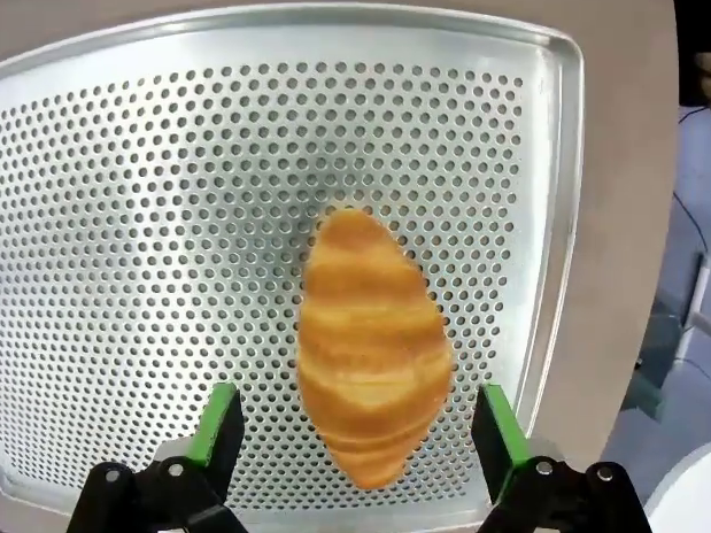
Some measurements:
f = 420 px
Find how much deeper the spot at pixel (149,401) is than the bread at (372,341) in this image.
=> 2.0 in farther.
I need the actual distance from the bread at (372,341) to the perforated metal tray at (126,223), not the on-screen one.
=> Roughly 5.0 in.
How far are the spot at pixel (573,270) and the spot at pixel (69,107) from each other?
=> That's roughly 10.5 in.
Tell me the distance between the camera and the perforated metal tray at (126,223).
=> 6.9 in or so.
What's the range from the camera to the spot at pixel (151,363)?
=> Around 7.8 in.
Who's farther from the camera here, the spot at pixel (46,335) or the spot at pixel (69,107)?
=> That would be the spot at pixel (46,335).
